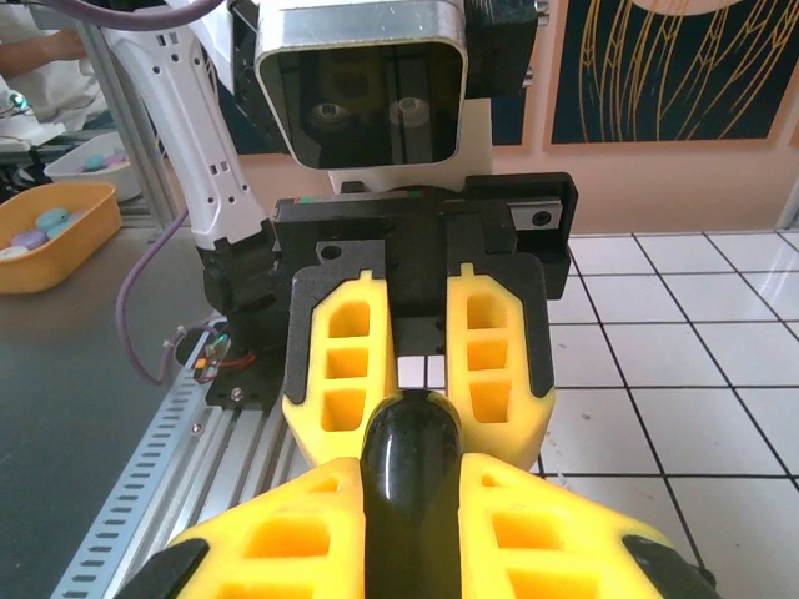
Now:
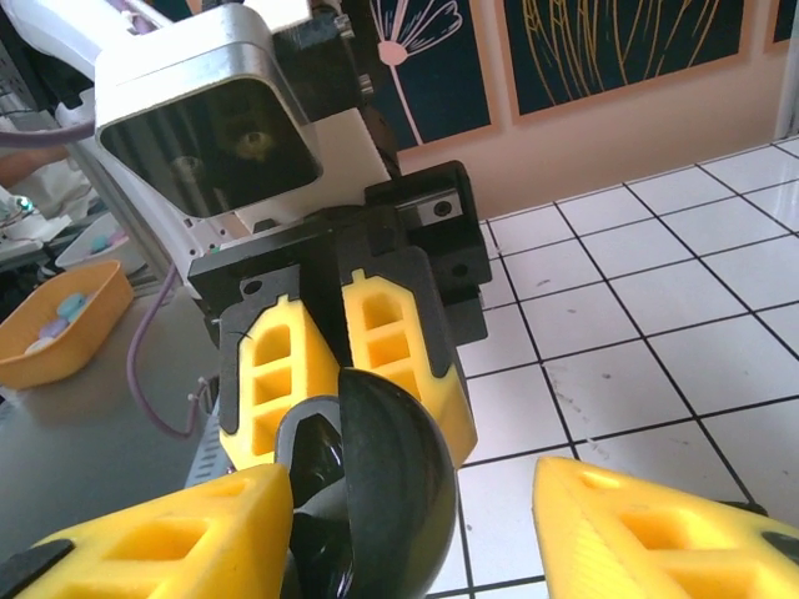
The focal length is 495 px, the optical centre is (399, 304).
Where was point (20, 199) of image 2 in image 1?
[15, 94]
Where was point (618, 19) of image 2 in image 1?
[667, 76]
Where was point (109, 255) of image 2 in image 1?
[103, 177]
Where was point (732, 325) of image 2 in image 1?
[711, 394]
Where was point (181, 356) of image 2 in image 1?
[162, 299]
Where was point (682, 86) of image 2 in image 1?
[708, 156]
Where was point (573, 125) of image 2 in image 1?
[598, 166]
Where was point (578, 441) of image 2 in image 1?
[549, 473]
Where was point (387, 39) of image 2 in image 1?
hidden
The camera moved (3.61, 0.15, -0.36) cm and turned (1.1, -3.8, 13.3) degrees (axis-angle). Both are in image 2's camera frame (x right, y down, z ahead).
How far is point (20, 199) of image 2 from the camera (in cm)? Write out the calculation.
In image 1: (15, 94)
Lens distortion: small
With the camera's turn undone = (15, 94) rotated by (-1.1, 3.8, -13.3) degrees = (33, 200)
Parallax in x = 33 - 20 = 13 px
Pixels from centre = 33 - 399 = -366 px
Depth = (focal length * move right - pixels from centre * move ahead) / parallax = (495 * 3.61 - (-366) * (-0.36)) / 13 = (1786.95 - 131.76) / 13 = 1655.19 / 13 = 127.3 cm
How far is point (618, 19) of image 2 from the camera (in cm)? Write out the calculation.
In image 1: (667, 76)
Lens distortion: small
With the camera's turn undone = (667, 76) rotated by (-1.1, 3.8, -13.3) degrees = (647, 19)
Parallax in x = 647 - 618 = 29 px
Pixels from centre = 647 - 399 = 248 px
Depth = (focal length * move right - pixels from centre * move ahead) / parallax = (495 * 3.61 - 248 * (-0.36)) / 29 = (1786.95 - (-89.28)) / 29 = 1876.23 / 29 = 64.7 cm
